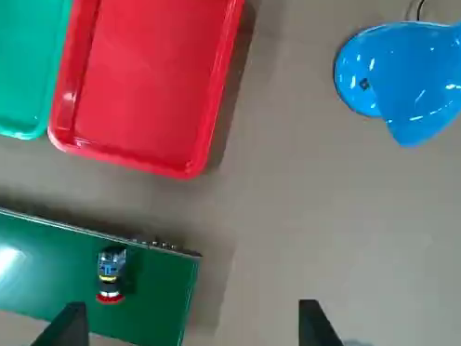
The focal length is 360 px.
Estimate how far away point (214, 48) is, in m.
0.583
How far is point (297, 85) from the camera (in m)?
0.582
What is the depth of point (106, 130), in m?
0.602
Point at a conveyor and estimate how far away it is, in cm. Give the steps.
Position in the image: (58, 272)
Endpoints: (38, 318), (60, 222)
Span in pixels = √((60 - 38)² + (318 - 222)²) = 98 px
True span ≈ 15.5 cm
Distance = focal length × true span / span in pixels = 360 × 15.5 / 98 = 56.9 cm
